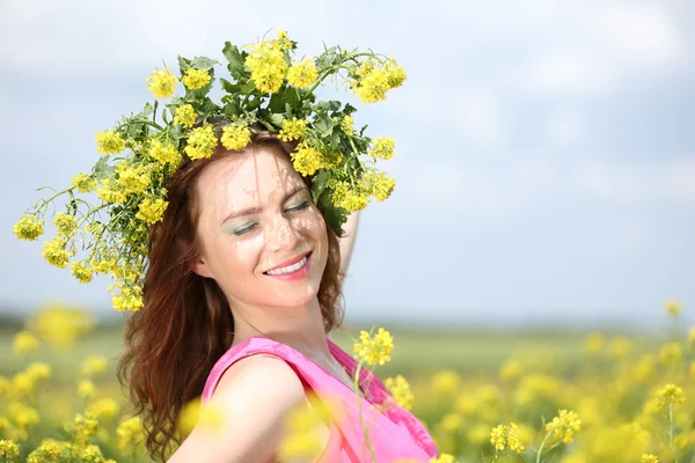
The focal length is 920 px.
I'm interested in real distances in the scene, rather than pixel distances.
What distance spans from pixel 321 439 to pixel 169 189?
791 millimetres

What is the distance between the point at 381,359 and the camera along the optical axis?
195 cm

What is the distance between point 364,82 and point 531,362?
139 inches

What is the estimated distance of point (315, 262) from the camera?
2.46 meters

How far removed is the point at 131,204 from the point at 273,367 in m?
0.64

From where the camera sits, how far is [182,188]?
8.09 ft

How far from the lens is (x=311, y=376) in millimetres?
2281

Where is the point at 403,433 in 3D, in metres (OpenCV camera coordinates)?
(0.15, 0.54, 2.45)

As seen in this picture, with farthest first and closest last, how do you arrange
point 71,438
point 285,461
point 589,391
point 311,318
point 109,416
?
1. point 589,391
2. point 109,416
3. point 71,438
4. point 311,318
5. point 285,461

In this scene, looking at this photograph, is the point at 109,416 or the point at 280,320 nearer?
the point at 280,320

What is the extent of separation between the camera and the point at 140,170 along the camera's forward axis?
2.41 meters

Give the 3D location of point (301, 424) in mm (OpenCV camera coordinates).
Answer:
(-101, 424, 2033)

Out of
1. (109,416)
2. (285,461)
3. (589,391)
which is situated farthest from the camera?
(589,391)

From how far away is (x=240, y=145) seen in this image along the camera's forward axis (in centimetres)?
229

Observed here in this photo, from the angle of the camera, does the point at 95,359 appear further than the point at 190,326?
Yes

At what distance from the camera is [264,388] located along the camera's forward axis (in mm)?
2152

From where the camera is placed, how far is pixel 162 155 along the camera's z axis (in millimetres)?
2363

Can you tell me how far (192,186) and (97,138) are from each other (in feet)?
0.90

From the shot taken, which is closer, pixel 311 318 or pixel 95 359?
pixel 311 318

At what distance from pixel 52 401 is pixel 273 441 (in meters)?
2.31

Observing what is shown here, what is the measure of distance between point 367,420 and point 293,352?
10.0 inches

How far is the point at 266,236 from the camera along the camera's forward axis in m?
2.35

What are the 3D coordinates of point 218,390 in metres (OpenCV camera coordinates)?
(-0.32, 0.39, 2.28)
